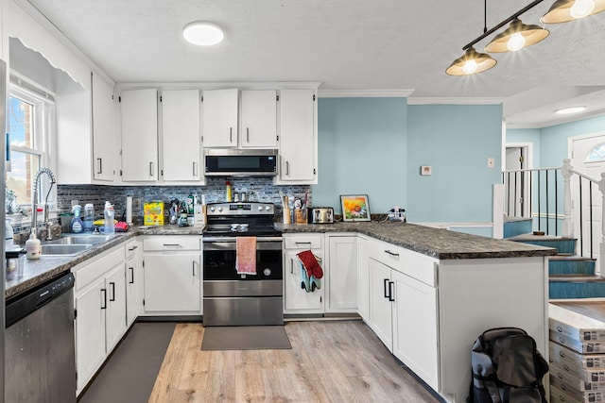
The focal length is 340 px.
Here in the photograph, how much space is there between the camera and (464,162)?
4.14 m

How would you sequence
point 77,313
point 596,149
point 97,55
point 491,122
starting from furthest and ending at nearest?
point 596,149 > point 491,122 > point 97,55 > point 77,313

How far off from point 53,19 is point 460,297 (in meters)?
3.04

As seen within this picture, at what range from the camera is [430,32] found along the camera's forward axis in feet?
7.98

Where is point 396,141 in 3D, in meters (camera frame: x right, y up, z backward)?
(1.08, 0.69, -3.86)

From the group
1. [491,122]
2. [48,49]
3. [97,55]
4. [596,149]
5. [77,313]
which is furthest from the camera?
[596,149]

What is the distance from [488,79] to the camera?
3.45m

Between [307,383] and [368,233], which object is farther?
[368,233]

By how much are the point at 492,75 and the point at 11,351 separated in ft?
13.2

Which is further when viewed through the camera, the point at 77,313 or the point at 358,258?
the point at 358,258

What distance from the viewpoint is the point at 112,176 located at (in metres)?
3.30

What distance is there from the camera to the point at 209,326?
310cm

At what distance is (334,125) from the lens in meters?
3.81

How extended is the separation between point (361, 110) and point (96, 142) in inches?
105

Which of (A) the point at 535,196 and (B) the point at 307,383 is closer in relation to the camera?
(B) the point at 307,383

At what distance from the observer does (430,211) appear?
4.12m

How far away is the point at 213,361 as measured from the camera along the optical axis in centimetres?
250

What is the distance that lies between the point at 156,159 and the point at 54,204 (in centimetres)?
96

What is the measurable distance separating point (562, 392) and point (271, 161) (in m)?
2.77

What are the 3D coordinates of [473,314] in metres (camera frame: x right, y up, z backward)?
(0.93, -0.62, -1.85)

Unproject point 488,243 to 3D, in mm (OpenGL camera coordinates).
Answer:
(1138, -255, -2066)

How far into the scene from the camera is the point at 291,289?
3213 mm

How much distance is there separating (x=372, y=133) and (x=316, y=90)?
2.72ft
